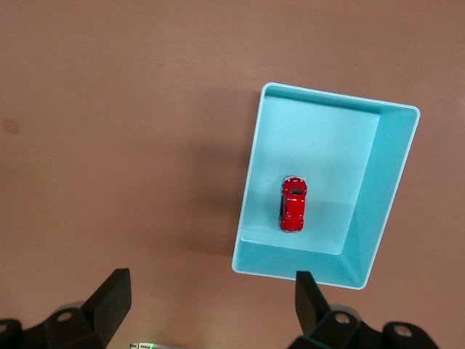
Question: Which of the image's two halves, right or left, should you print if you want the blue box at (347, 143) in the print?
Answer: right

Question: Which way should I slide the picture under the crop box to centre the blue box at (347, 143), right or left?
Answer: left

